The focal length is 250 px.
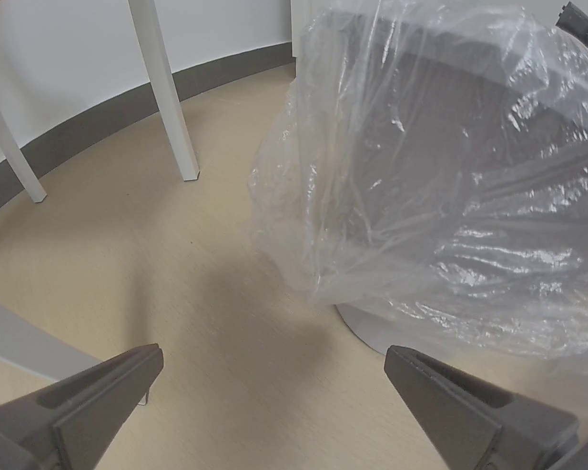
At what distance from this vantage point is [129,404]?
2.47 inches

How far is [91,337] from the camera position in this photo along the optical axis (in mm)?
211

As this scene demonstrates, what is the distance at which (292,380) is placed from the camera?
204mm

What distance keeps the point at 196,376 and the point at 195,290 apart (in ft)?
0.31

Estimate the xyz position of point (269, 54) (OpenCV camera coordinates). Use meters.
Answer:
(-0.084, -0.711, 0.827)

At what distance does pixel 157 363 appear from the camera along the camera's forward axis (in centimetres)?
8.3

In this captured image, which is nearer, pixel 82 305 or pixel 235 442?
pixel 235 442

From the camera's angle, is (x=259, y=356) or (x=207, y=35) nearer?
(x=259, y=356)

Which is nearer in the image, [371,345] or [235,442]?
[235,442]

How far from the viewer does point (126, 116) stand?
0.55 m

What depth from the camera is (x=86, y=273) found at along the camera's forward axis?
0.867ft

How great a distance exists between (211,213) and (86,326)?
0.728ft

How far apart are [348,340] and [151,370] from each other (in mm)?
193

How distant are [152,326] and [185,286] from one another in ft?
0.19

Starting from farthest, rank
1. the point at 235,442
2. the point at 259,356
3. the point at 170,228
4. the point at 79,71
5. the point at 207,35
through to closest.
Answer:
the point at 207,35 → the point at 79,71 → the point at 170,228 → the point at 259,356 → the point at 235,442

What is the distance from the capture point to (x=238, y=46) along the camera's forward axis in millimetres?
710

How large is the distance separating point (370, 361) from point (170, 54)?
84.2 centimetres

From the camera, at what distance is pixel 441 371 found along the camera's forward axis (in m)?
0.07

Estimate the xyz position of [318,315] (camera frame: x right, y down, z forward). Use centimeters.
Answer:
(2.6, 8.3, 24.6)

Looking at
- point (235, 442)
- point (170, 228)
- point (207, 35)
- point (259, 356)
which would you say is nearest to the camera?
point (235, 442)

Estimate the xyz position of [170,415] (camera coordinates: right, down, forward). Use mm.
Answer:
(-107, 165, 174)

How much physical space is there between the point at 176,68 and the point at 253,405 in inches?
32.65

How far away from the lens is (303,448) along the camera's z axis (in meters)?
0.17
